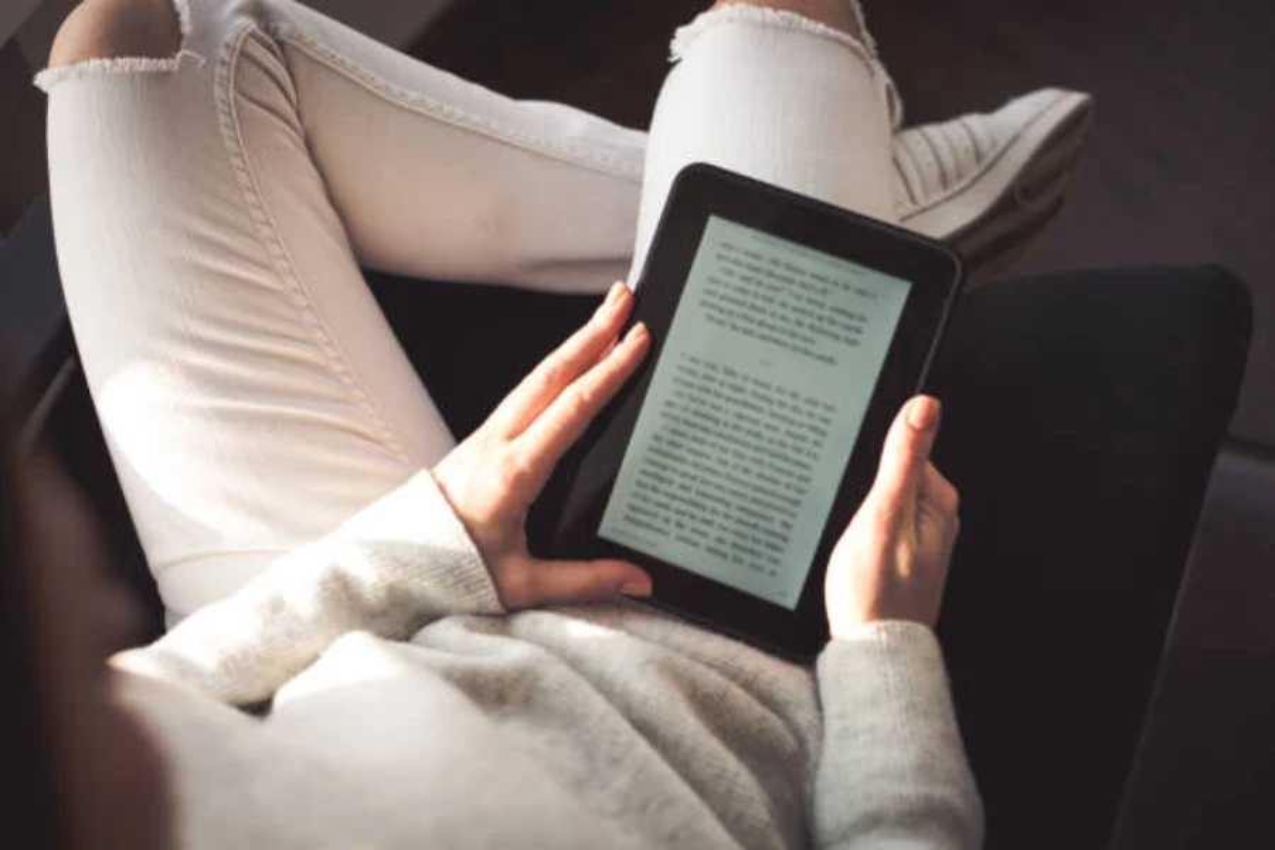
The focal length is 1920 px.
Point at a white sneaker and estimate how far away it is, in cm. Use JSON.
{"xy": [992, 176], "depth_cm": 104.8}
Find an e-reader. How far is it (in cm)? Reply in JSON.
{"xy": [755, 403], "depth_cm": 84.2}
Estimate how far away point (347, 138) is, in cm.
91.7
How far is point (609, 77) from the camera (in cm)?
140.5
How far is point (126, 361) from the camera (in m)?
0.849
